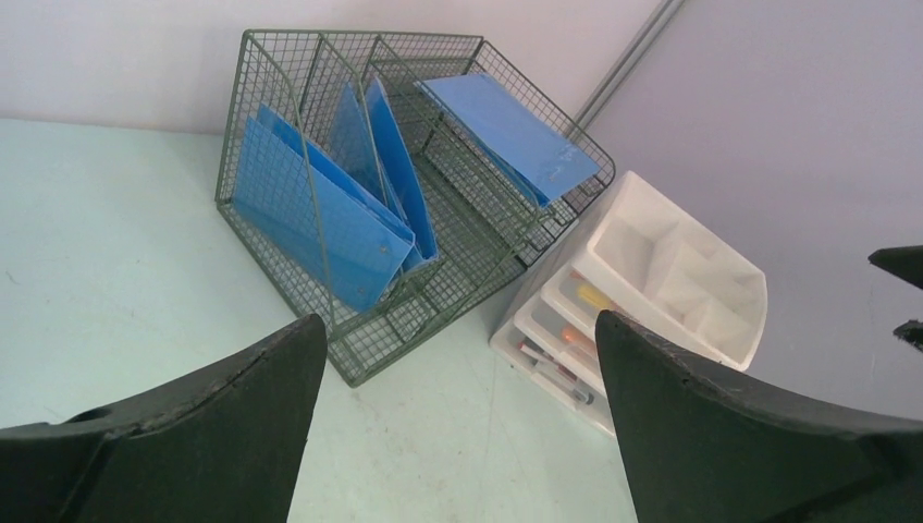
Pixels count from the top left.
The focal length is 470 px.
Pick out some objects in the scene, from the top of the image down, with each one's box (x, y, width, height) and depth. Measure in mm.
1. green wire file rack: [216, 29, 399, 358]; 828 mm
2. blue folder: [423, 73, 177, 134]; 586 mm
3. blue folder: [366, 77, 73, 194]; 525 mm
4. blue folder: [329, 82, 77, 139]; 551 mm
5. blue folder: [233, 106, 182, 206]; 525 mm
6. white plastic drawer organizer: [491, 172, 276, 262]; 611 mm

